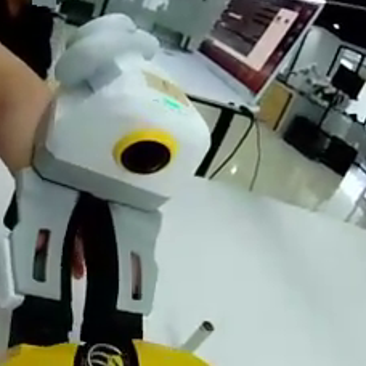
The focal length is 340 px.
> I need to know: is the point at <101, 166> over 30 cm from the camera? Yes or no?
No.
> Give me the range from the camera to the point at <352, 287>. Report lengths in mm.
About 549 mm.
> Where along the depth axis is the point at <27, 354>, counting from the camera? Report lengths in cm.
About 8.5 cm.
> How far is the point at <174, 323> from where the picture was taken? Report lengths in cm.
About 31.7 cm.
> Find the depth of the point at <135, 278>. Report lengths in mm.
About 167 mm.
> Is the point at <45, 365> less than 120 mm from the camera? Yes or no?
Yes.
